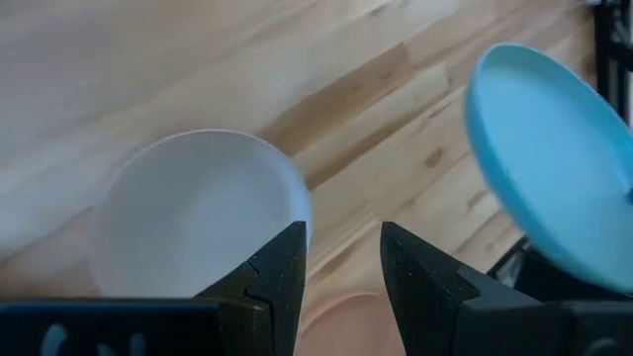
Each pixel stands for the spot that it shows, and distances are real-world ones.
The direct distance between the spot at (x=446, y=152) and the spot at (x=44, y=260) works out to 43.5 cm.
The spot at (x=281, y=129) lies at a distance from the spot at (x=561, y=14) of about 48.9 cm.
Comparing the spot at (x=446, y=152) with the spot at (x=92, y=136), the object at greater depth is the spot at (x=446, y=152).
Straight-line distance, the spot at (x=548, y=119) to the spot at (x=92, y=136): 34.7 cm.
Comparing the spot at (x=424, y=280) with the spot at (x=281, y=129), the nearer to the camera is the spot at (x=424, y=280).
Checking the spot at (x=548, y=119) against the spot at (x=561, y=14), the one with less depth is the spot at (x=548, y=119).
